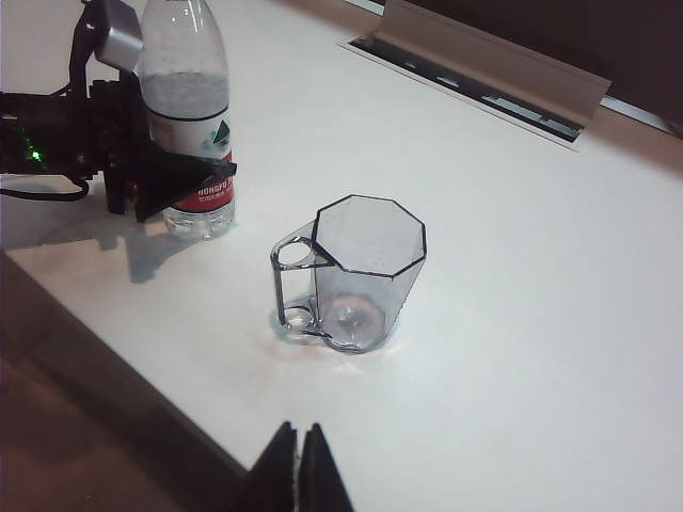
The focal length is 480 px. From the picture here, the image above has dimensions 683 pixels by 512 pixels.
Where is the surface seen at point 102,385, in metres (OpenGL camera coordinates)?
(-0.586, -0.315, -1.170)

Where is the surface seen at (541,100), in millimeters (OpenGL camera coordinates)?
(290, 230, -729)

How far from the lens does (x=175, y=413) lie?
1.115ft

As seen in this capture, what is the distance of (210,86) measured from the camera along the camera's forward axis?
0.341 metres

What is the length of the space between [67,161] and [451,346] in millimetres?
323

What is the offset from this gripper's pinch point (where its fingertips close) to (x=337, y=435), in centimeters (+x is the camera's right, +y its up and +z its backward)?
(0.2, -8.8, -24.1)

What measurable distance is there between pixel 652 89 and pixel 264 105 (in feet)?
1.765

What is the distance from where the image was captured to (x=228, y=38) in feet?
2.450

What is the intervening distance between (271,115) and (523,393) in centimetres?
43.4

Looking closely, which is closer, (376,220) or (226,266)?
(376,220)

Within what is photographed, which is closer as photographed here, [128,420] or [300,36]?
[300,36]

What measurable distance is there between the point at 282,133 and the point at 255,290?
24.6 centimetres

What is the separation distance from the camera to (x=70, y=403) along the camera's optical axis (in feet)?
3.702

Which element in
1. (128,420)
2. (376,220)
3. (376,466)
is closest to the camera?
(376,466)

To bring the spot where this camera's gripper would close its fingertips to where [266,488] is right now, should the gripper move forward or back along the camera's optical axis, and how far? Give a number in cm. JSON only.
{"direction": "back", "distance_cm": 1.7}

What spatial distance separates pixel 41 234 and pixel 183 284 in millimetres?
140

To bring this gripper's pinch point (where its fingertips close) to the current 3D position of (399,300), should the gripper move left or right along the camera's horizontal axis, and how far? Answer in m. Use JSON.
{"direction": "right", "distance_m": 0.046}

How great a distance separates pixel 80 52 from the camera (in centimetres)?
30.4

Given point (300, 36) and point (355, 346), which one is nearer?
point (355, 346)

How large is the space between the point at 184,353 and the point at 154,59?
208 mm

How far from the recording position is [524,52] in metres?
0.717

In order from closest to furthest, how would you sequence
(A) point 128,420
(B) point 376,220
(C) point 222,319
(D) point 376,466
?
(D) point 376,466, (B) point 376,220, (C) point 222,319, (A) point 128,420

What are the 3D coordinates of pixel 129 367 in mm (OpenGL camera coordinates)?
(-159, -83, -356)

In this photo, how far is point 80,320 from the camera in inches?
14.81

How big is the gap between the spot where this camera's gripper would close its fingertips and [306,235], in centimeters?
23.6

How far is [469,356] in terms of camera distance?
1.298 ft

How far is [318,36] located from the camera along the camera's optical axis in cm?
79.3
